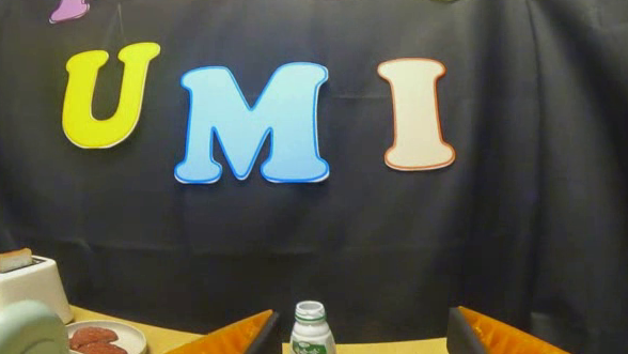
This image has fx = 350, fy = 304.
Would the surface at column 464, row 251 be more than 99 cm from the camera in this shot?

no

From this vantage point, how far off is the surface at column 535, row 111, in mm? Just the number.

695

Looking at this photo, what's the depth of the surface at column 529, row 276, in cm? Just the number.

66.9

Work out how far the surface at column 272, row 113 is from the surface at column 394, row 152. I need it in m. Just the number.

0.284

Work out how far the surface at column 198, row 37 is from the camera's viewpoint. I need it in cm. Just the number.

77.0

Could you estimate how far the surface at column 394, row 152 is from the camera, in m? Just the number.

0.747

